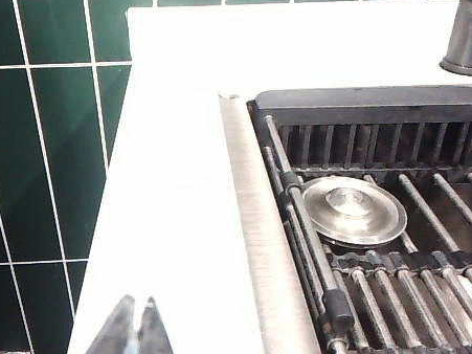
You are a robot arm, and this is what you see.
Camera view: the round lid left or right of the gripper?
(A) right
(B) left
A
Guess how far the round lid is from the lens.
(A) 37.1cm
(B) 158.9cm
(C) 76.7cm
A
